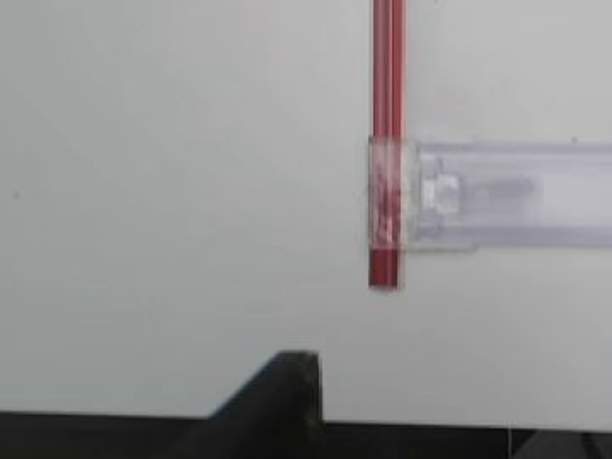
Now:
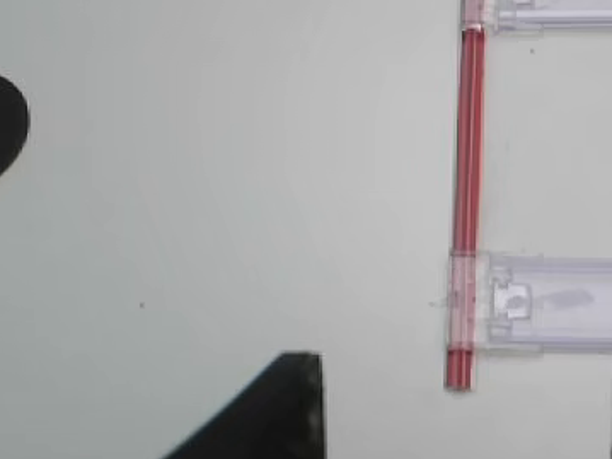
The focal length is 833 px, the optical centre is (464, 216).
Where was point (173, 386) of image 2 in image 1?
[67, 288]
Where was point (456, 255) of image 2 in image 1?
[376, 142]
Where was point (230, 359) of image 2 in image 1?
[128, 258]
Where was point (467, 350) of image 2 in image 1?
[393, 250]
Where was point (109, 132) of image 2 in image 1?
out of view
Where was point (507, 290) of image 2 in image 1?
[436, 182]
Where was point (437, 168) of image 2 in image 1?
[352, 24]
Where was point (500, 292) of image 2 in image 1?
[428, 184]
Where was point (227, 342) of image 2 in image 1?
[122, 238]
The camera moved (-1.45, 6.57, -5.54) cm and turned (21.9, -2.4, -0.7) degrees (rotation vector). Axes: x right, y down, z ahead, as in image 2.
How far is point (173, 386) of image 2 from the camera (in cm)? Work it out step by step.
Match in image 1: (67, 288)
Lens distortion: small
Without the rotation = (67, 288) rotated by (-21.9, 2.4, 0.7) degrees = (64, 627)
Shift in y = 627 - 386 = 241 px
Pixels from centre = 627 - 216 = 411 px
Depth = (focal length * move down - pixels from centre * move ahead) / shift = (833 * 6.57 - 411 * (-5.54)) / 241 = (5472.81 - (-2276.94)) / 241 = 7749.75 / 241 = 32.2 cm
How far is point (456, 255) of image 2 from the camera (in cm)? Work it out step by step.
Match in image 1: (376, 142)
Lens distortion: small
Without the rotation = (376, 142) rotated by (-21.9, 2.4, 0.7) degrees = (408, 467)
Shift in y = 467 - 255 = 212 px
Pixels from centre = 467 - 216 = 251 px
Depth = (focal length * move down - pixels from centre * move ahead) / shift = (833 * 6.57 - 251 * (-5.54)) / 212 = (5472.81 - (-1390.54)) / 212 = 6863.35 / 212 = 32.4 cm
